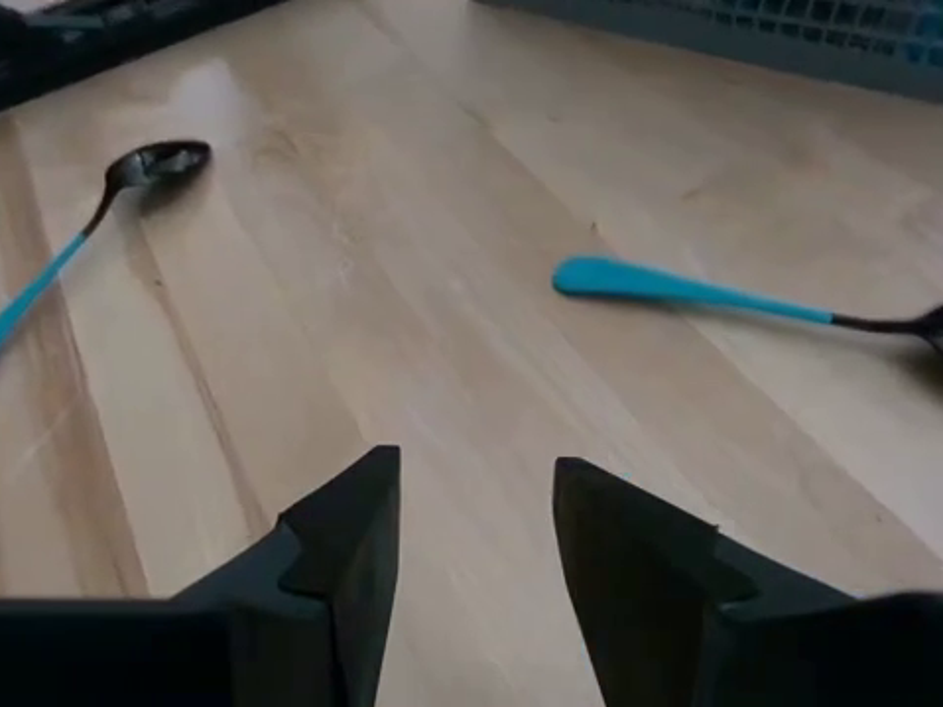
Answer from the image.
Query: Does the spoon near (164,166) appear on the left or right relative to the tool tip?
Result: left
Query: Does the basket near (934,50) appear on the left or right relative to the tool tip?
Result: right
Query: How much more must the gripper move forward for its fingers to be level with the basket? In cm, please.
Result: 24.4
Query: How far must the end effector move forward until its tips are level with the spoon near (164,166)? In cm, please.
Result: 26.2
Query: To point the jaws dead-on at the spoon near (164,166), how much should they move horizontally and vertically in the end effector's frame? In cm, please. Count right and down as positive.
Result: (-15.1, -3.3)
